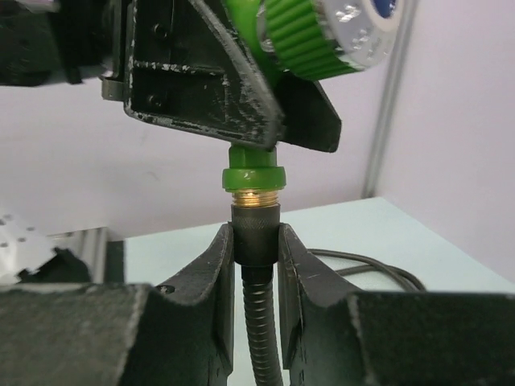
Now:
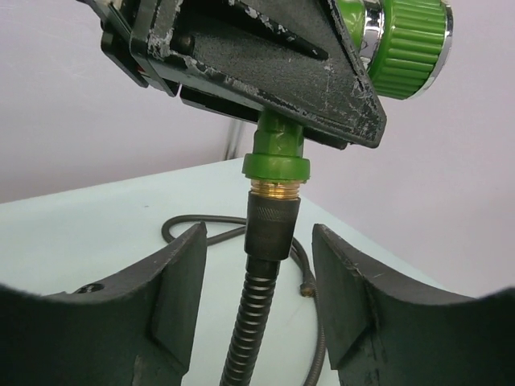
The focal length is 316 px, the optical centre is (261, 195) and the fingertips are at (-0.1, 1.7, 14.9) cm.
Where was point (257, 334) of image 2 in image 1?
[266, 335]
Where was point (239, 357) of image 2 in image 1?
[256, 356]
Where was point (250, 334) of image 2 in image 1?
[258, 336]
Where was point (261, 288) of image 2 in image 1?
[258, 292]
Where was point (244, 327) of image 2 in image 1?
[251, 330]
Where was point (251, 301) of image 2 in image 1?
[251, 305]
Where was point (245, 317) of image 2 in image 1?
[250, 321]
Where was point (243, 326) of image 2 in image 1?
[250, 330]
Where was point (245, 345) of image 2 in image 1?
[257, 345]
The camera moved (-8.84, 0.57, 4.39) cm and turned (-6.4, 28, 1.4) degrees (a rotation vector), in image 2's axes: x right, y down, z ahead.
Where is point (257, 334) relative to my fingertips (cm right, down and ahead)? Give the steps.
In image 1: (266, 335)
Lens distortion: small
Corrected for the turn = (266, 335) rotated by (6.4, -28, -1.4) degrees = (106, 309)
Shift in x = 106 − 257 = -151 px
Pixels from centre = 106 − 261 = -155 px
Depth = (focal length × move right − pixels from centre × move ahead) / shift = (316 × (-8.84) − (-155) × 4.39) / (-151) = (-2793.44 − (-680.45)) / (-151) = -2112.99 / (-151) = 14.0 cm
Right of the camera = (x − centre x) × depth / focal length = (257 − 261) × 14.0 / 316 = -0.2 cm
Down from the camera = (y − centre y) × depth / focal length = (334 − 195) × 14.0 / 316 = 6.2 cm
From the fingertips = (right, down, depth) − fingertips = (-0.2, 6.2, 14.0) − (-0.1, 1.7, 14.9) = (-0.1, 4.5, -0.9) cm
Is that point where the fingertips would close? no
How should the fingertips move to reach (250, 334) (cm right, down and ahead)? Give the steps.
In image 1: (258, 336)
Lens distortion: small
Corrected for the turn = (258, 336) rotated by (6.4, -28, -1.4) degrees = (97, 312)
Shift in x = 97 − 250 = -153 px
Pixels from centre = 97 − 261 = -164 px
Depth = (focal length × move right − pixels from centre × move ahead) / shift = (316 × (-8.84) − (-164) × 4.39) / (-153) = (-2793.44 − (-719.96)) / (-153) = -2073.48 / (-153) = 13.6 cm
Right of the camera = (x − centre x) × depth / focal length = (250 − 261) × 13.6 / 316 = -0.5 cm
Down from the camera = (y − centre y) × depth / focal length = (334 − 195) × 13.6 / 316 = 6.0 cm
From the fingertips = (right, down, depth) − fingertips = (-0.5, 6.0, 13.6) − (-0.1, 1.7, 14.9) = (-0.4, 4.3, -1.3) cm
Is that point where the fingertips would close? maybe
